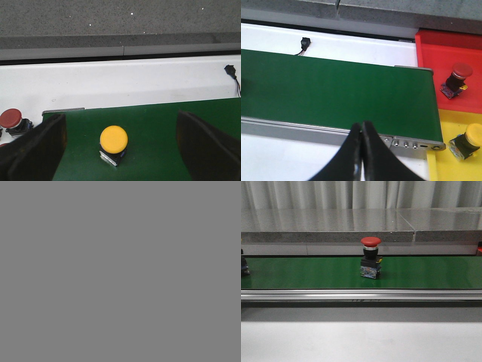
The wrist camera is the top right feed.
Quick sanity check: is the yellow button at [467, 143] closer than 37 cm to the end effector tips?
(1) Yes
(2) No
1
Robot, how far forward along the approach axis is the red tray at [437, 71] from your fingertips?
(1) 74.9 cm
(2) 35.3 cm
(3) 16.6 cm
2
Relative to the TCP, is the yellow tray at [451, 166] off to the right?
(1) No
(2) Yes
2
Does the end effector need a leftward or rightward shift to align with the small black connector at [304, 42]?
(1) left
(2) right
1
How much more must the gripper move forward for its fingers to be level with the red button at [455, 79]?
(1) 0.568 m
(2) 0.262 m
2
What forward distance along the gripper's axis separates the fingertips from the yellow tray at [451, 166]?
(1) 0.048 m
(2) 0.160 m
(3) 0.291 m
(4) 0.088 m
2
